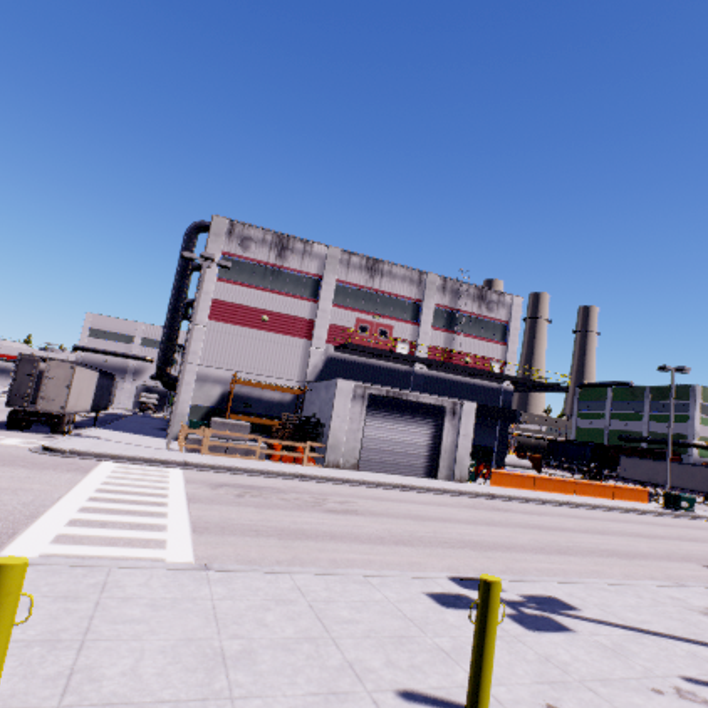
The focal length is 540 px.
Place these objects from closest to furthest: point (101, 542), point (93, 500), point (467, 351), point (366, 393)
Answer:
point (101, 542)
point (93, 500)
point (366, 393)
point (467, 351)

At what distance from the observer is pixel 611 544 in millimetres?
17562

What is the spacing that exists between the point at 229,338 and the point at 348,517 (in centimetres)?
2262

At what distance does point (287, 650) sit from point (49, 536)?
254 inches

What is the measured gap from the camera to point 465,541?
1484cm

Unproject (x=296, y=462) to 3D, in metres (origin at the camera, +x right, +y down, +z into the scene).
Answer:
(-2.95, 5.84, 29.37)

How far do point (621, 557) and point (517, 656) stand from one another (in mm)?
11006

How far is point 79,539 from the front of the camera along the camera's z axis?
10.3 meters

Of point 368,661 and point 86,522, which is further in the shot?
point 86,522

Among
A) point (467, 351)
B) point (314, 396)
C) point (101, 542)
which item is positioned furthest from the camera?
point (467, 351)

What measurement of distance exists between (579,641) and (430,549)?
623cm

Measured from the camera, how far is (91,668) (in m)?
5.06

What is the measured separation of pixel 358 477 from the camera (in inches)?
1049

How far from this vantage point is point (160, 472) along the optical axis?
20.9 m

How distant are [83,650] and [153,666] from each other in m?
0.74

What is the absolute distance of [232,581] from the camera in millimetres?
7991

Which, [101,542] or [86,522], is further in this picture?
[86,522]

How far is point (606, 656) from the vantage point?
666 centimetres

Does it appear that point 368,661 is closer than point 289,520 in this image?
Yes

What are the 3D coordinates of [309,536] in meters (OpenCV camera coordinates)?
(-0.98, 4.33, 12.98)

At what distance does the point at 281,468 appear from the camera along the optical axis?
84.2 feet

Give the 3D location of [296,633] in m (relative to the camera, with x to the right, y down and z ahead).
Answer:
(-0.63, 3.23, 6.34)

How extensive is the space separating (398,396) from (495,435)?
47.7 ft
